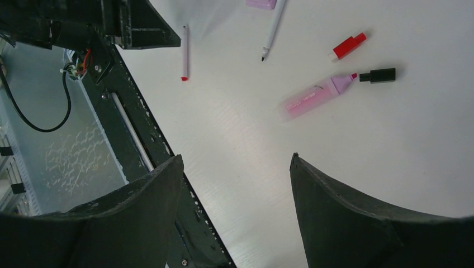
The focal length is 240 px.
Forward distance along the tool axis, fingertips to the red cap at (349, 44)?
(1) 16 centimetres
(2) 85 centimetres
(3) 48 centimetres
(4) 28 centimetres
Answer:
1
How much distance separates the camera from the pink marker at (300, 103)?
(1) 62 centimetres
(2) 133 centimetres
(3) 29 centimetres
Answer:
3
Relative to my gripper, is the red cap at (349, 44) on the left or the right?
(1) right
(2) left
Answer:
1
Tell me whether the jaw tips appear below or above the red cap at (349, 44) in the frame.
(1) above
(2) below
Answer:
2
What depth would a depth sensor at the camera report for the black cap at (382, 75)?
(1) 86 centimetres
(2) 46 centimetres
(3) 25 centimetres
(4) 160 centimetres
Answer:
3
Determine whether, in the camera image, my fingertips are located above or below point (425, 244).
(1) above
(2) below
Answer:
1
